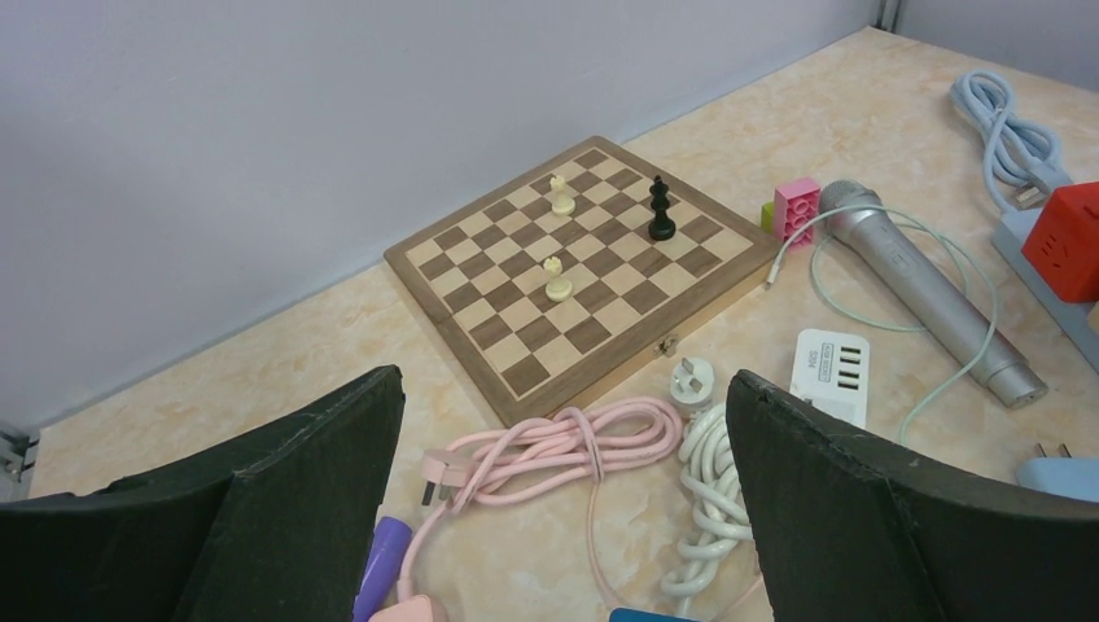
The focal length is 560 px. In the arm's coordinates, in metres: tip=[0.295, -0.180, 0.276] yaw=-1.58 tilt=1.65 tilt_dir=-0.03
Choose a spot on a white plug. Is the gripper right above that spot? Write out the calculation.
White plug: at (692, 375)
Going straight down, the gripper lands: below the picture
Offset right in the picture ≈ 0.054 m
Offset up in the picture ≈ 0.157 m
Picture right, in the arm's axes = (cos(yaw), sin(yaw)) = (cos(-1.58), sin(-1.58)) = (-0.009, -1.000)
Picture up, in the arm's axes = (-sin(yaw), cos(yaw)) = (1.000, -0.009)
Move = offset right × picture right + offset up × picture up = 0.054 × (-0.009, -1.000) + 0.157 × (1.000, -0.009) = (0.157, -0.055) m
Target = tip + move = (0.295, -0.180) + (0.157, -0.055) = (0.452, -0.235) m
Length of the move = √(0.157² + (-0.055)²) = 0.166 m
Lined up (within 0.02 m)? 0.166 ≥ 0.02, so no
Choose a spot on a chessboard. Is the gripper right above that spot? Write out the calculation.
Chessboard: at (543, 350)
Going straight down, the gripper lands: below the picture
Offset right in the picture ≈ -0.060 m
Offset up in the picture ≈ 0.215 m
Picture right, in the arm's axes = (cos(yaw), sin(yaw)) = (cos(-1.58), sin(-1.58)) = (-0.009, -1.000)
Picture up, in the arm's axes = (-sin(yaw), cos(yaw)) = (1.000, -0.009)
Move = offset right × picture right + offset up × picture up = -0.060 × (-0.009, -1.000) + 0.215 × (1.000, -0.009) = (0.216, 0.058) m
Target = tip + move = (0.295, -0.180) + (0.216, 0.058) = (0.511, -0.122) m
Length of the move = √(0.216² + 0.058²) = 0.224 m
Lined up (within 0.02 m)? 0.224 ≥ 0.02, so no
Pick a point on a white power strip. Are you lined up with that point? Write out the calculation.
White power strip: at (830, 379)
Going straight down, the gripper lands: below the picture
Offset right in the picture ≈ 0.147 m
Offset up in the picture ≈ 0.151 m
Picture right, in the arm's axes = (cos(yaw), sin(yaw)) = (cos(-1.58), sin(-1.58)) = (-0.009, -1.000)
Picture up, in the arm's axes = (-sin(yaw), cos(yaw)) = (1.000, -0.009)
Move = offset right × picture right + offset up × picture up = 0.147 × (-0.009, -1.000) + 0.151 × (1.000, -0.009) = (0.150, -0.148) m
Target = tip + move = (0.295, -0.180) + (0.150, -0.148) = (0.445, -0.328) m
Length of the move = √(0.150² + (-0.148)²) = 0.211 m
Lined up (within 0.02 m)? 0.211 ≥ 0.02, so no
